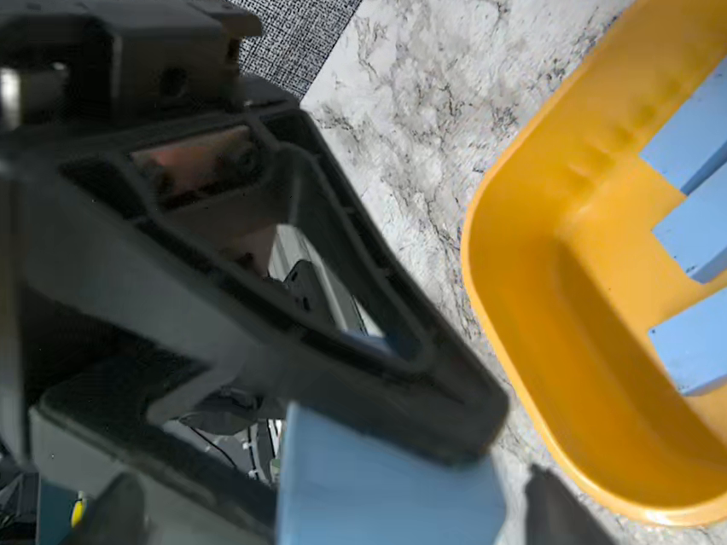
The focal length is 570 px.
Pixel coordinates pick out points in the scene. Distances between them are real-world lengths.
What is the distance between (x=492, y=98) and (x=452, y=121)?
39mm

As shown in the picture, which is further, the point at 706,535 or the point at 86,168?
the point at 706,535

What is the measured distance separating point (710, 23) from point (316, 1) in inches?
17.73

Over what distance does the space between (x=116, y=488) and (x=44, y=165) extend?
0.049 meters

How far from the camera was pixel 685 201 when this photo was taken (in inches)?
10.83

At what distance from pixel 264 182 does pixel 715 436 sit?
9.39 inches

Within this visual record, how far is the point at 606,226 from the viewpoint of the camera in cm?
31.9

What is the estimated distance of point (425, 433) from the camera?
0.098 metres

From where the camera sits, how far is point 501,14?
0.415 m

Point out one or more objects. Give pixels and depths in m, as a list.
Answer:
- tray (538, 326): 0.302 m
- light-blue cube (378, 530): 0.093 m

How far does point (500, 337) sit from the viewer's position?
28.4 cm

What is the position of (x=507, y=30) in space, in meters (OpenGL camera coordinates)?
(0.105, 0.167, -0.406)

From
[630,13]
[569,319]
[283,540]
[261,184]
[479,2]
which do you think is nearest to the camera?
[283,540]

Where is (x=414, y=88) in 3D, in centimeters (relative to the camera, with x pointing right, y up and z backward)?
(4.3, 14.9, -47.8)

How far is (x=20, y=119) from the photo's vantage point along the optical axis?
96 millimetres

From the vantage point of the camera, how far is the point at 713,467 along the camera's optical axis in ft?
0.866

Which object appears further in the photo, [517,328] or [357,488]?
[517,328]

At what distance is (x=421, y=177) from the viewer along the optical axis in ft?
1.468
